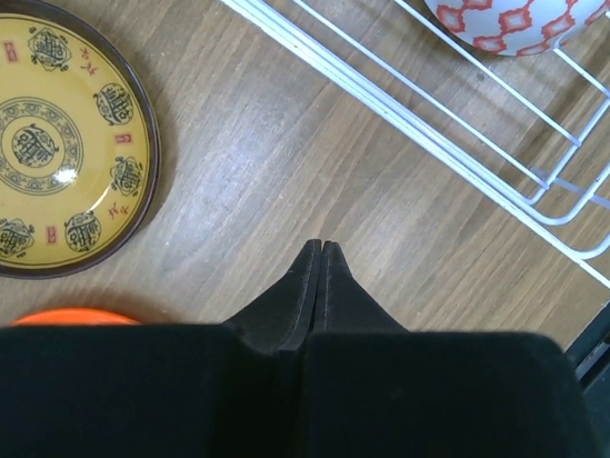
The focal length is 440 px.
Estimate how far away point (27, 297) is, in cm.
26.3
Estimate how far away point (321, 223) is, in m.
0.264
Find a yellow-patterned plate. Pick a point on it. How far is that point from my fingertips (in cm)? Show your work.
Where the fingertips would meet: at (323, 251), depth ≈ 14.9 cm
Yellow-patterned plate: at (70, 132), depth ≈ 24.2 cm
Ahead = object depth - fingertip depth = 24.2 - 14.9 = 9.3 cm
Right of the fingertips ≈ -14.6 cm
Down from the fingertips ≈ -5.4 cm
Distance = √(ahead² + right² + down²) = √(9.3² + (-14.6)² + (-5.4)²) = 18.1 cm
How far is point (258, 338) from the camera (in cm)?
7.2
